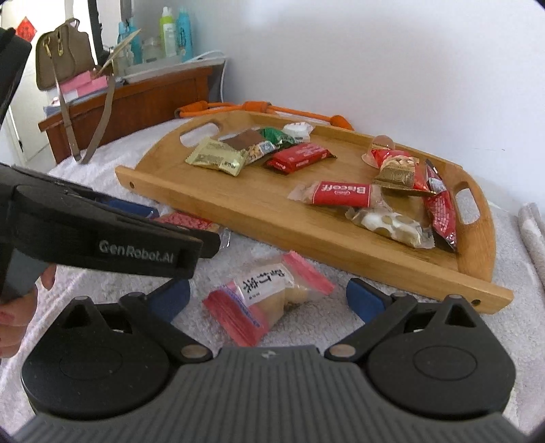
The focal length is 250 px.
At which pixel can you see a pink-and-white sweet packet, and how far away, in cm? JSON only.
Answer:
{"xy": [268, 299], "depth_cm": 12.9}

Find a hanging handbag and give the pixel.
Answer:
[64, 61]

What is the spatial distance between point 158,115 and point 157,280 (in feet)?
1.75

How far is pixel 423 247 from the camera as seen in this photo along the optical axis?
0.17 m

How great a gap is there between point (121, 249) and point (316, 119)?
0.49 meters

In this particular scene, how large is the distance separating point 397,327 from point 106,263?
10.0cm

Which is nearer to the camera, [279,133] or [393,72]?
[279,133]

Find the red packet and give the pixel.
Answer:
(190, 221)

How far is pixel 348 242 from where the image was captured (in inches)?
6.20

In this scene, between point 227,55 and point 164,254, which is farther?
point 227,55

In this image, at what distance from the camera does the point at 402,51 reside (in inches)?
12.37

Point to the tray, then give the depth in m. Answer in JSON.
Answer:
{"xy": [341, 259], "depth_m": 0.164}

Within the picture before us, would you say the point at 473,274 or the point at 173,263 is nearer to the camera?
the point at 173,263

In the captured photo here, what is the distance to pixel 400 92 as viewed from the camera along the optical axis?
1.171ft

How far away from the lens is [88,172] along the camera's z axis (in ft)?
1.03

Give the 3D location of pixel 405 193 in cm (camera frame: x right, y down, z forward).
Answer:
(13.5, -2.4, 22.7)

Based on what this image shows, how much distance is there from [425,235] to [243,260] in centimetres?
14.3

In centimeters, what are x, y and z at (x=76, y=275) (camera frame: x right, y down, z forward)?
(-16.1, 4.8, 16.4)

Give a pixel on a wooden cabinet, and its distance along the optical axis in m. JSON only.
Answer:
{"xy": [143, 98], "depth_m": 0.508}

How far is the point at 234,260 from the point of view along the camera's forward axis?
182mm

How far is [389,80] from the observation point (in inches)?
14.21

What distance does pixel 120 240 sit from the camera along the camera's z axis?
79 millimetres
